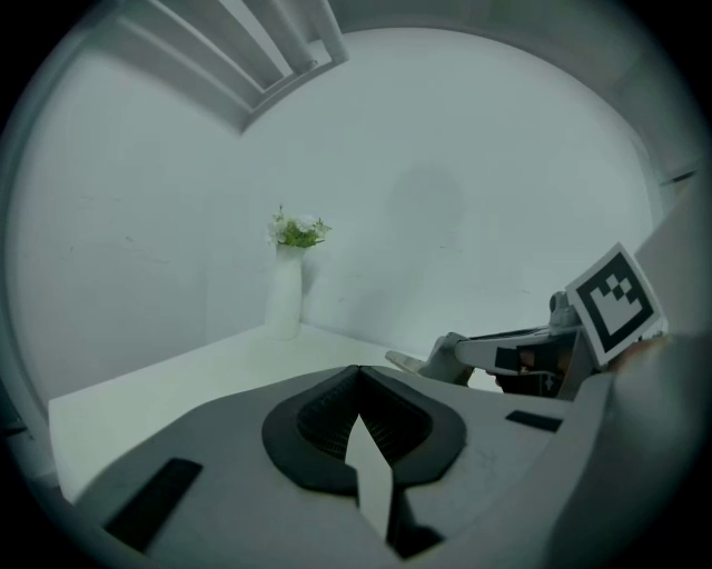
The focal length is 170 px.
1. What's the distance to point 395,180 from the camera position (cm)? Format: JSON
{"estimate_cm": 43.1}
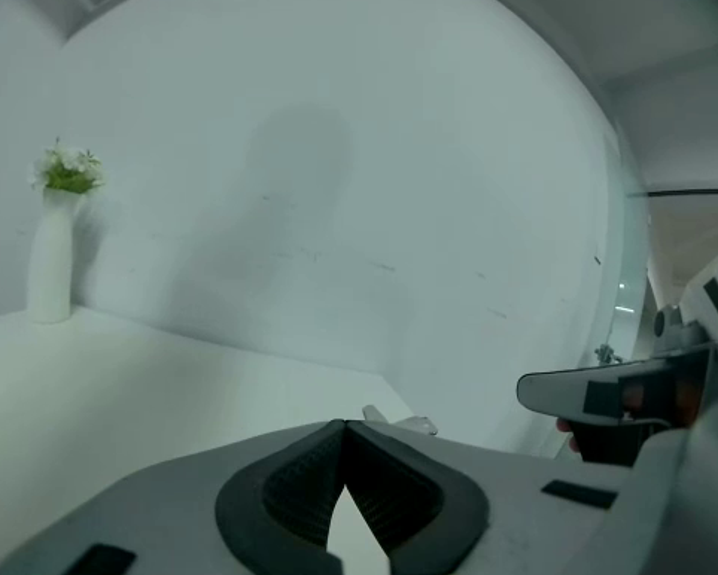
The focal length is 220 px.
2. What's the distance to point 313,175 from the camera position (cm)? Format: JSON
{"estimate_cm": 37.1}
